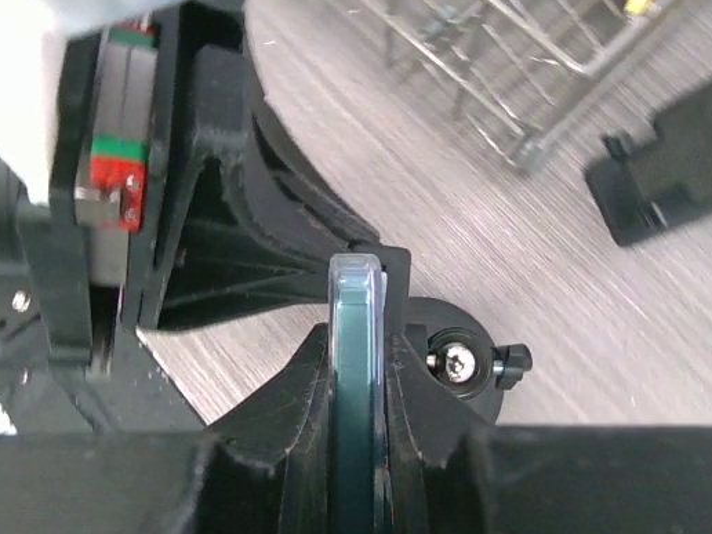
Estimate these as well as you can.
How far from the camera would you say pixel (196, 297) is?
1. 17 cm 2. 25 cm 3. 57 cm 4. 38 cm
1. 17 cm
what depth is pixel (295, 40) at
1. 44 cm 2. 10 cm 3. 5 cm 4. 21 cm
1. 44 cm
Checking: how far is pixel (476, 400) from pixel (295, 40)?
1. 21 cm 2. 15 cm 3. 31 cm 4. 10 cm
3. 31 cm
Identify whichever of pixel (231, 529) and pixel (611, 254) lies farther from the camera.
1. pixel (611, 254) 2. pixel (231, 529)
1. pixel (611, 254)
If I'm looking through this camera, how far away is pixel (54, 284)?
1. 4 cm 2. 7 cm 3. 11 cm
3. 11 cm
